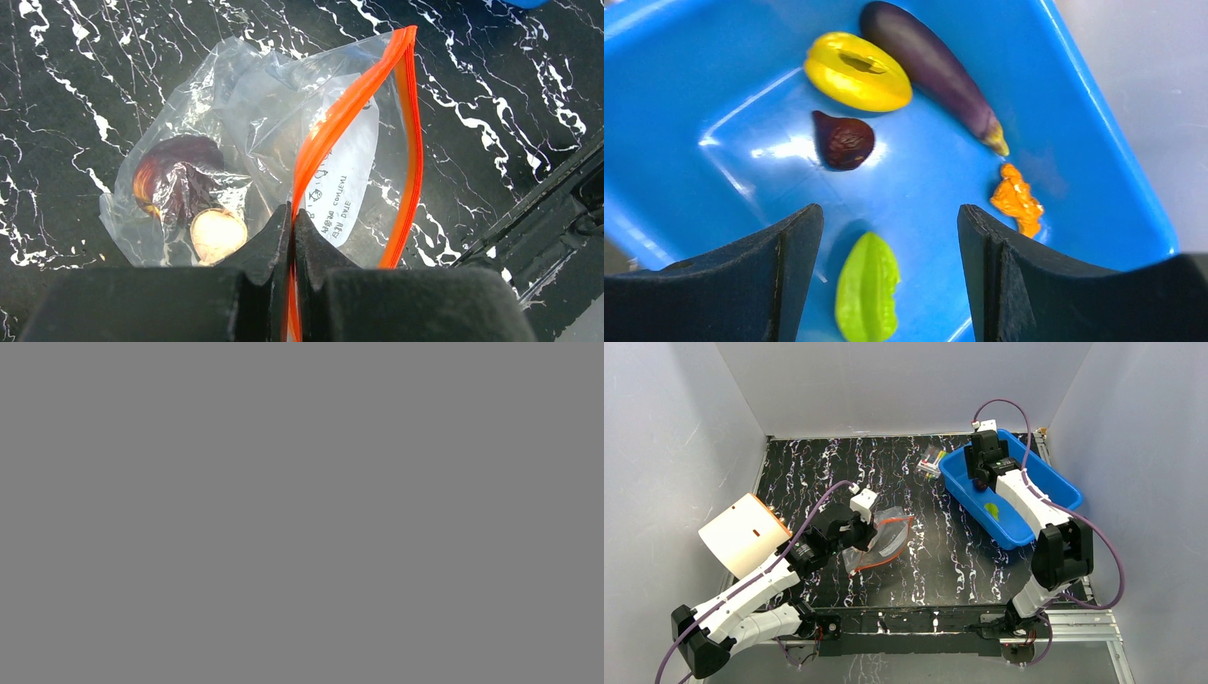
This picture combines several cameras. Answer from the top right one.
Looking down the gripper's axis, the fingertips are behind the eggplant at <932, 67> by 17.1 centimetres.
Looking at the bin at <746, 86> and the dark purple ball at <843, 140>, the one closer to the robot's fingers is the dark purple ball.
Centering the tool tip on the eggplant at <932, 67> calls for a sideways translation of 3.5 centimetres to the right.
